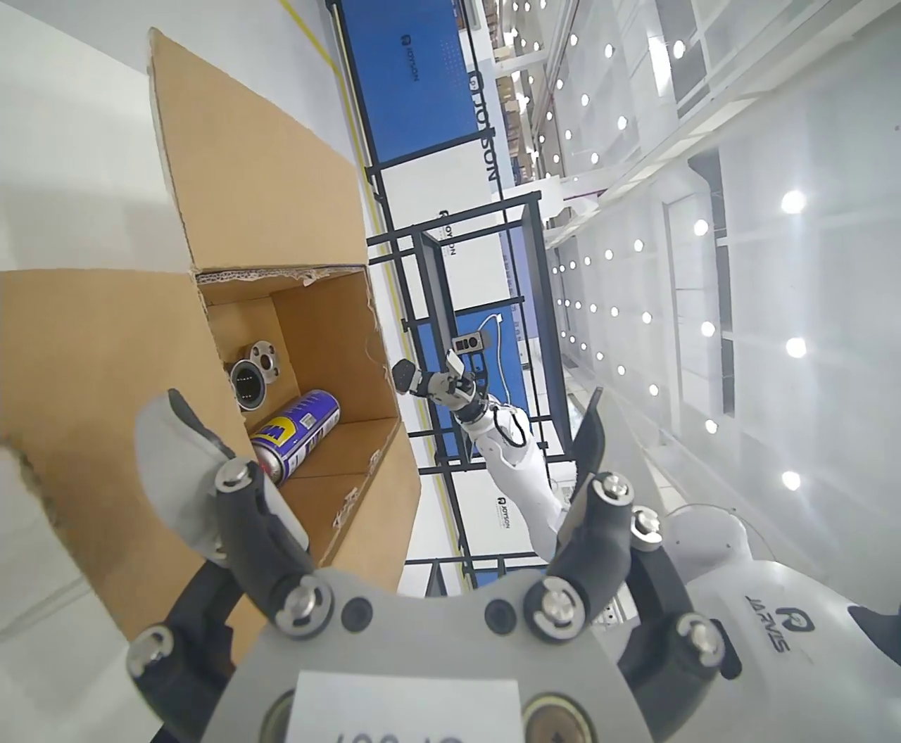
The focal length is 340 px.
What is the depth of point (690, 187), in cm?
385.7
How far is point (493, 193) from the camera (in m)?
2.891
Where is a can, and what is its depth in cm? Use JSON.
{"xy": [283, 442], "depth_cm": 37.9}
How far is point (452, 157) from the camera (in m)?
2.861
